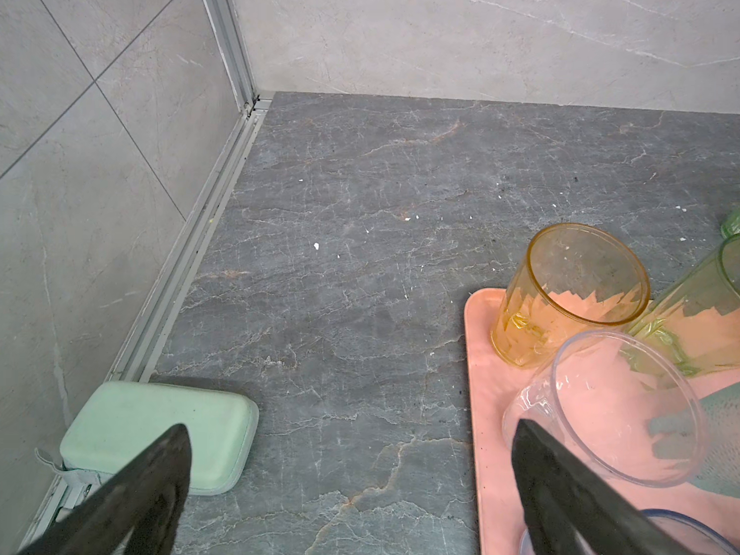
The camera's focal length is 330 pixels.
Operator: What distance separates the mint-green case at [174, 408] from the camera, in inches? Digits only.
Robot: 12.0
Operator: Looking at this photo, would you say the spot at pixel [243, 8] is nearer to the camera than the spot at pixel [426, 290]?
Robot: no
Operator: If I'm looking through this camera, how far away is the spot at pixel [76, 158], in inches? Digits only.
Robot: 12.7
